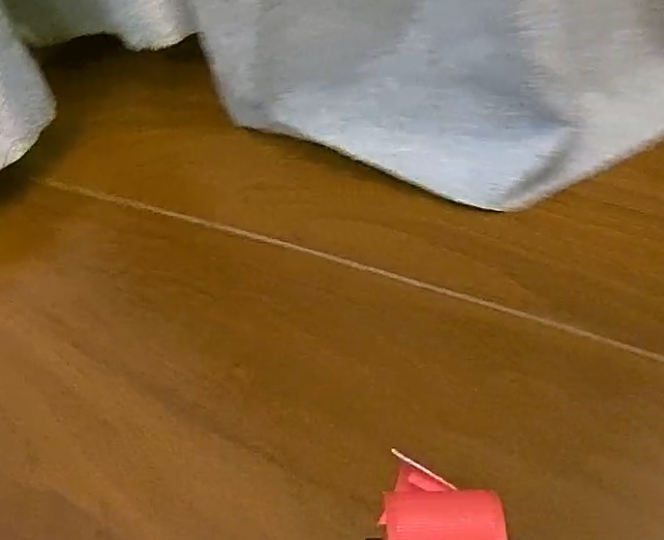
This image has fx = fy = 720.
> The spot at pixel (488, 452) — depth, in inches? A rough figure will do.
About 9in.
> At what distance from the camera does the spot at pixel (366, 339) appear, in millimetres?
Approximately 280mm.
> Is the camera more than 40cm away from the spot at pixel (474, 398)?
No.
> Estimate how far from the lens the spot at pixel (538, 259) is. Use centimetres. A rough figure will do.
I'd estimate 29cm.
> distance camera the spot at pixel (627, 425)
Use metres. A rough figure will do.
Its depth is about 0.23m.
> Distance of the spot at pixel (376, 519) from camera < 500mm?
Yes.
